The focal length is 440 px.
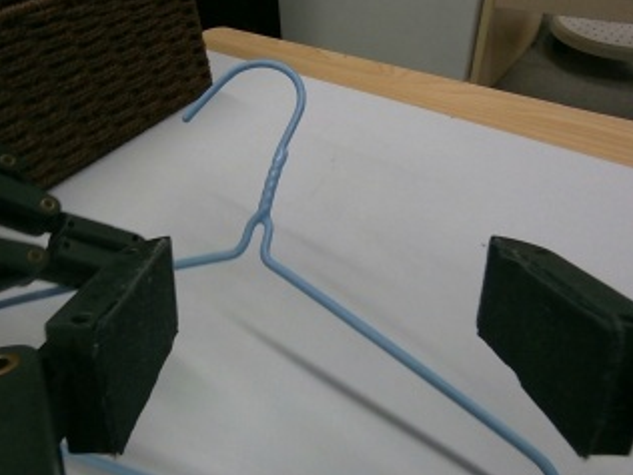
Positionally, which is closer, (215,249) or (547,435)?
(547,435)

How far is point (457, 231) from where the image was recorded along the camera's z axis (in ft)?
0.884

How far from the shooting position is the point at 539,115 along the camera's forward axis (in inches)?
14.97

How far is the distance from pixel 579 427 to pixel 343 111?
33.3 centimetres

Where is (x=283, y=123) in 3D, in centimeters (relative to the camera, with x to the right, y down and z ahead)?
(-2.9, -9.8, 37.2)

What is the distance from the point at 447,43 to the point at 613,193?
1228 mm

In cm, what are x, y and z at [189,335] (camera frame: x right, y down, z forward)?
(-6.9, 5.3, 23.1)

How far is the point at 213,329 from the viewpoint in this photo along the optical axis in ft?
0.765

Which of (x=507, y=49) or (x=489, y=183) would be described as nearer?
(x=489, y=183)

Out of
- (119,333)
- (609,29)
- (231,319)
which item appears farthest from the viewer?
(609,29)

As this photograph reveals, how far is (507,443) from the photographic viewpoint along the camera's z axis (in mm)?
185

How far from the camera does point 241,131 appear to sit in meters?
0.369

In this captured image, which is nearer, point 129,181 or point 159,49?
point 129,181

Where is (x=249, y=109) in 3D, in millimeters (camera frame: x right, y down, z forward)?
(-62, -117, 395)

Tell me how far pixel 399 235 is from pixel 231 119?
20.0 centimetres

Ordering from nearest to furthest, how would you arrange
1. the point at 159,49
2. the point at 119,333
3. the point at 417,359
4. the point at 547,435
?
the point at 119,333 < the point at 547,435 < the point at 417,359 < the point at 159,49

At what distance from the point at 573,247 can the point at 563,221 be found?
21mm

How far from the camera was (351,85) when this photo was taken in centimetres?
44.7

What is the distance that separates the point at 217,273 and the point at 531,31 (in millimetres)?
1776

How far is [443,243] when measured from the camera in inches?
10.41

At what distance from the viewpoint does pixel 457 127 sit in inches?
13.59

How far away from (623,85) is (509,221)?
1.534 meters

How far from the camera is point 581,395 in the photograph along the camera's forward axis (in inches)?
2.92
